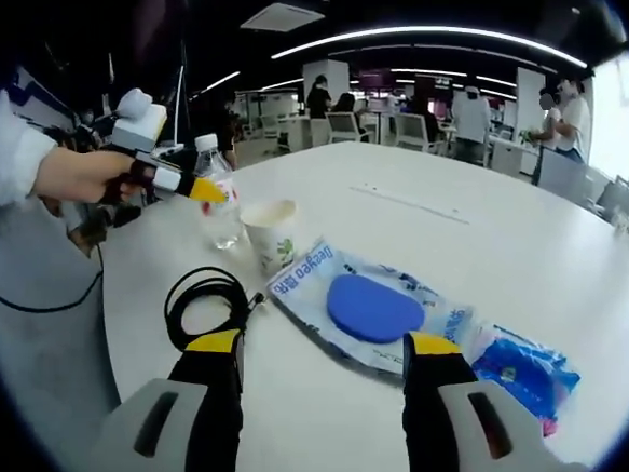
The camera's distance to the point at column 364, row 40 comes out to 371 centimetres.
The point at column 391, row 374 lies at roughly 15 centimetres from the camera.
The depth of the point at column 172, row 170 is 22 centimetres.
